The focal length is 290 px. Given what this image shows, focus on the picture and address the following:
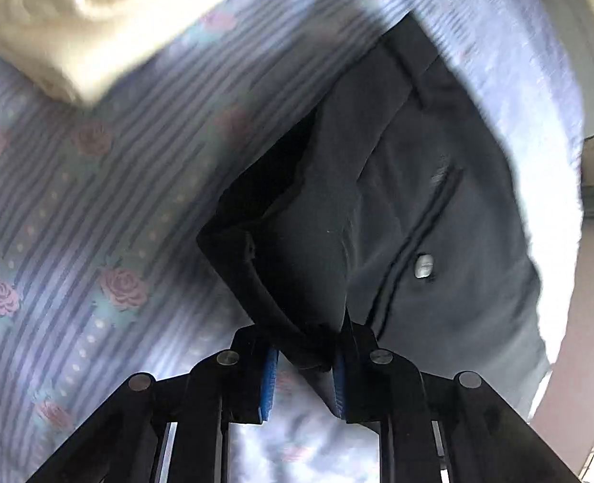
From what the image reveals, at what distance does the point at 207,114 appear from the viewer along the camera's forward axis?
0.12 metres

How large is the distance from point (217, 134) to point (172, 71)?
3.9 cm

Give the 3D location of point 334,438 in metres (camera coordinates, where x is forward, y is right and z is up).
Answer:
(0.173, 0.026, -0.140)

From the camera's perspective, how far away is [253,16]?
12.6 cm

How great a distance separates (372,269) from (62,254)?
16.0 centimetres

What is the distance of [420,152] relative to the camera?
17.6 centimetres

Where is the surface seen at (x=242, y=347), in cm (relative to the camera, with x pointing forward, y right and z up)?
(8.7, -1.7, -3.4)

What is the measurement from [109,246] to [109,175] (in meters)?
0.03

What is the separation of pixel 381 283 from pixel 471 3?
1.458 ft

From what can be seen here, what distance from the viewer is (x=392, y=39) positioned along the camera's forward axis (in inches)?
5.90

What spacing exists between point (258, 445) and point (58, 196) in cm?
16.9

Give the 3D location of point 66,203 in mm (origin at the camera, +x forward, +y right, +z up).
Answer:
(95, -98, 14)

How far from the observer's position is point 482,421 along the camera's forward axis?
0.161 ft

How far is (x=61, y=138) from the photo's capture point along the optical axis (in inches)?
3.54

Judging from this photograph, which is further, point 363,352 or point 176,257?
point 176,257

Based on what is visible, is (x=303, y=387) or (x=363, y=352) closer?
(x=363, y=352)

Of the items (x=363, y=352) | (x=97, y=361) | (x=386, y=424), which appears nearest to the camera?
(x=386, y=424)

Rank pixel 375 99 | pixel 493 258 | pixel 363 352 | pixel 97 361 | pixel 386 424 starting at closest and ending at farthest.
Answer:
pixel 386 424, pixel 363 352, pixel 97 361, pixel 375 99, pixel 493 258

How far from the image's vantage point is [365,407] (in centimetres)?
6.6

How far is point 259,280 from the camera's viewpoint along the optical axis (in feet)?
0.32

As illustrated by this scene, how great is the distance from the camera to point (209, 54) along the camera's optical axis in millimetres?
118

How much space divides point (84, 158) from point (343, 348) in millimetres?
125
